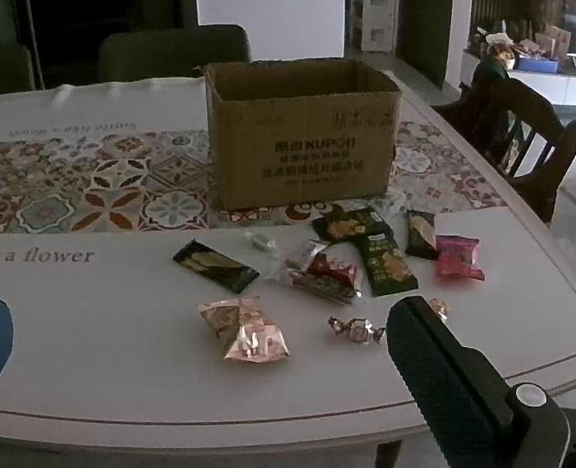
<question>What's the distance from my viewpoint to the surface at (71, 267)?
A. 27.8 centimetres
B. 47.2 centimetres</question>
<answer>B</answer>
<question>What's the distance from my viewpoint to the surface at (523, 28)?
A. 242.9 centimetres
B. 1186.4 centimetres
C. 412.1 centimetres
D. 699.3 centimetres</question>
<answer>A</answer>
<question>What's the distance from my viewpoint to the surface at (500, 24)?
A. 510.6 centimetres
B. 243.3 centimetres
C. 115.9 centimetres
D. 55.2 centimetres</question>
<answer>B</answer>
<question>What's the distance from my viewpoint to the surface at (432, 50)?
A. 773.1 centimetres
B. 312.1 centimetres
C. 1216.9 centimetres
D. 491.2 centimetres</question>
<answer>B</answer>
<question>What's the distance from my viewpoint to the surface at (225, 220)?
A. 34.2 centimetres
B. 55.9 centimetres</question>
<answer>B</answer>
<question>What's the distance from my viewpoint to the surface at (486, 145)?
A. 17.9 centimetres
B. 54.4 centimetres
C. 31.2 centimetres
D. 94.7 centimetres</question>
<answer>D</answer>
